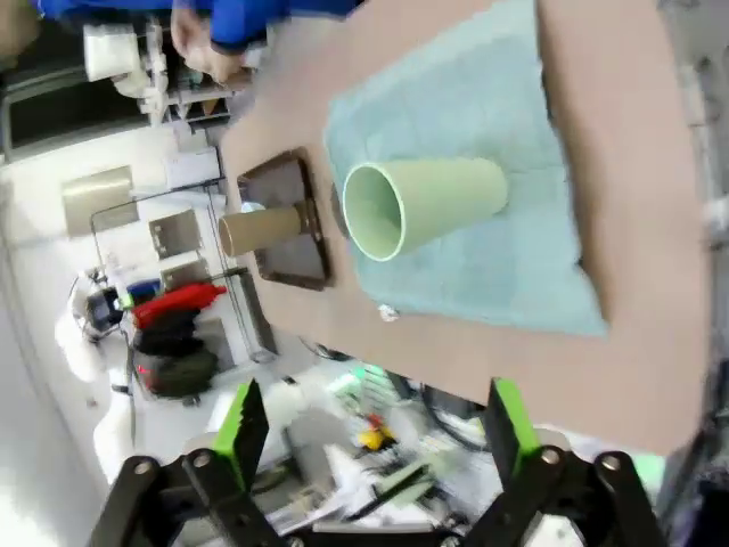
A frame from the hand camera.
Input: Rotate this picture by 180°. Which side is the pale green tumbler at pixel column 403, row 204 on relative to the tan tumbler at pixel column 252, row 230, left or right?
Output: left
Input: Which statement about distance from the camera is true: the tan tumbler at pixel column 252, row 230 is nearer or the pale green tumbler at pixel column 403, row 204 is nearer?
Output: the pale green tumbler is nearer
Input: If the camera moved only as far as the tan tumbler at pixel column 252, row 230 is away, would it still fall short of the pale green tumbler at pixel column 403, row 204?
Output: no
